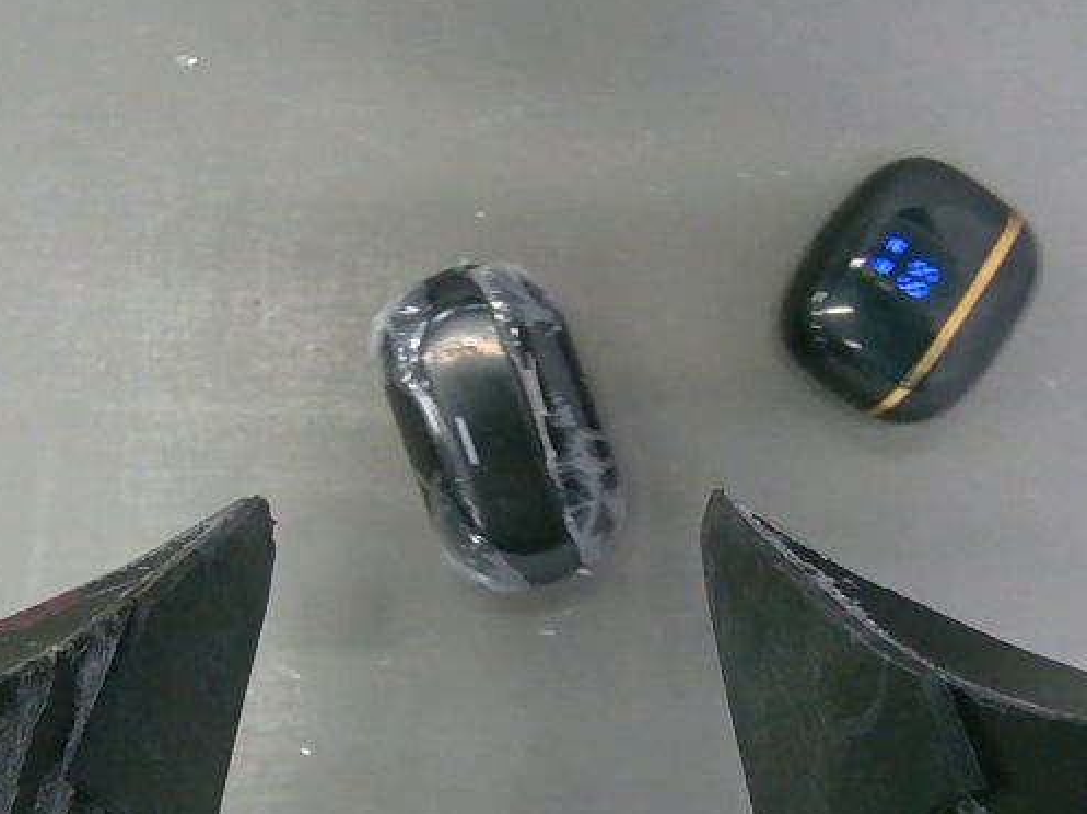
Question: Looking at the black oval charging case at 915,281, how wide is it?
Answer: 0.044 m

